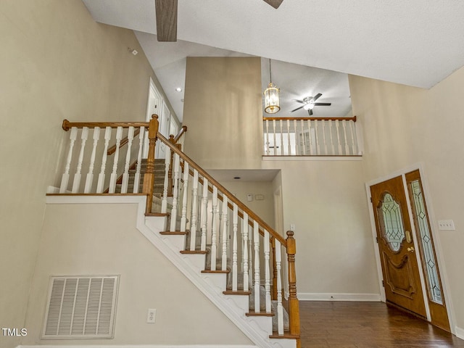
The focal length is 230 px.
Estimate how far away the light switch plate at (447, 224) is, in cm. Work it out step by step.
Endpoints: (438, 225), (454, 225)
Physical span ≈ 19.2 cm
Apparent span = 454 − 438 = 16 px
Depth = focal length × physical span ÷ apparent span = 230 × 19.2 ÷ 16 = 276.0 cm
